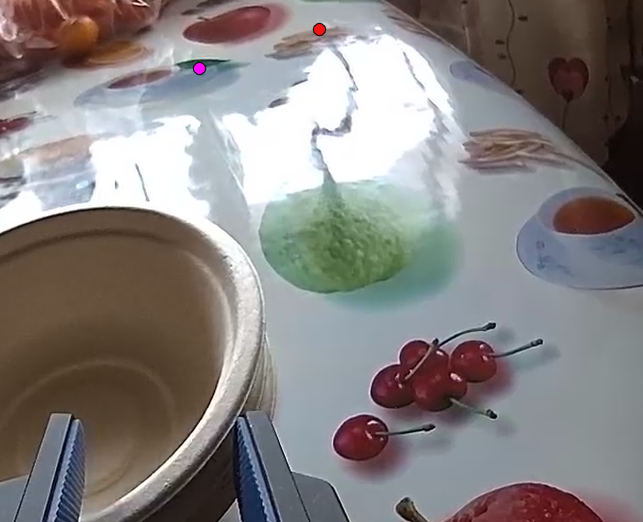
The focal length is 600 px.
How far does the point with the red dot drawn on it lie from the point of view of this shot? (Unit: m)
0.458 m
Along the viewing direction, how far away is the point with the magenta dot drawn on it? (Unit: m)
0.435 m
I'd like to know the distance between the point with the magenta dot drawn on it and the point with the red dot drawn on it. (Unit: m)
0.104 m
